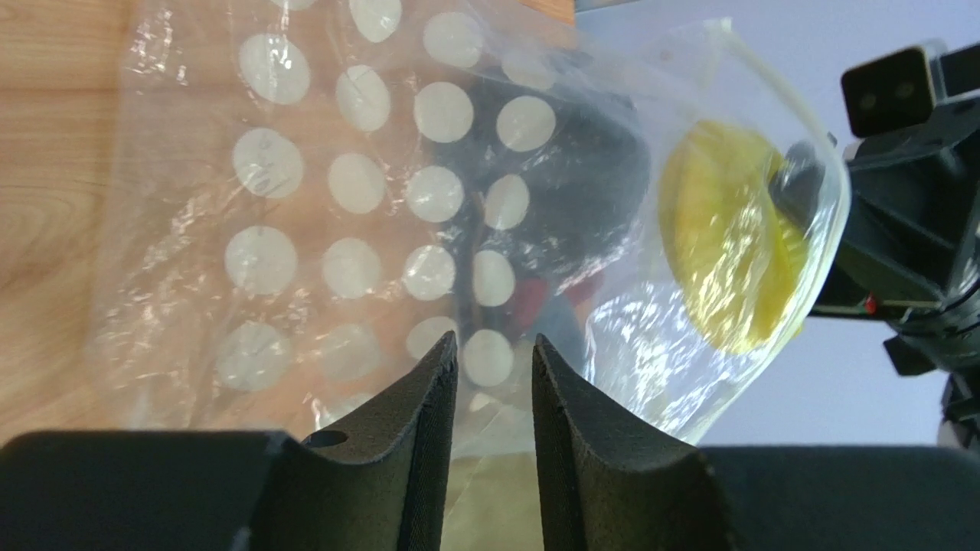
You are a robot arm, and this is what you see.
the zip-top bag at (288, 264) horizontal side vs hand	Left
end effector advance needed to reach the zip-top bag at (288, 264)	7.9 centimetres
